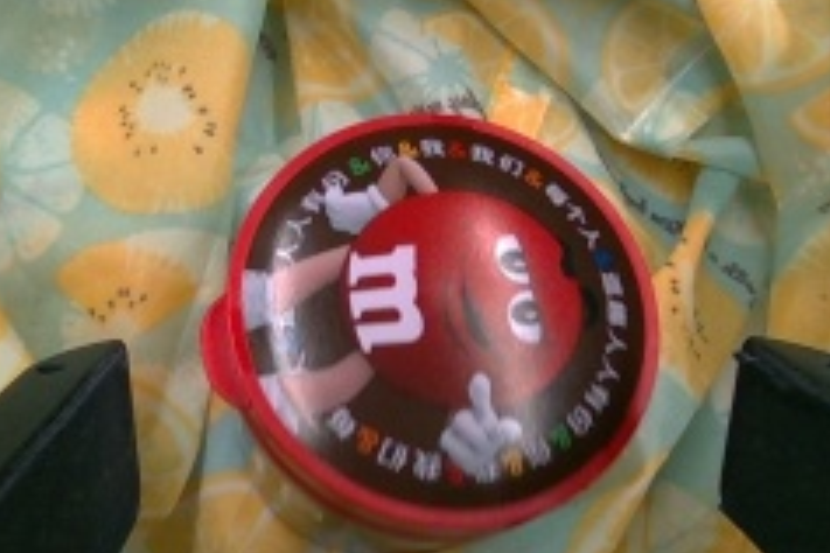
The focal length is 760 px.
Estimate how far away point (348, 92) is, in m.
0.189
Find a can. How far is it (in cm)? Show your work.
Location: (429, 341)
Edge pixels: (243, 415), (627, 235)
Span in the image = √((627 - 243)² + (415 - 235)²) = 424 px
True span ≈ 6.2 cm
Depth = focal length × true span / span in the image = 760 × 6.2 / 424 = 11.1 cm
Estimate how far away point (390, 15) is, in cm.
19.1
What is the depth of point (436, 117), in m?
0.120
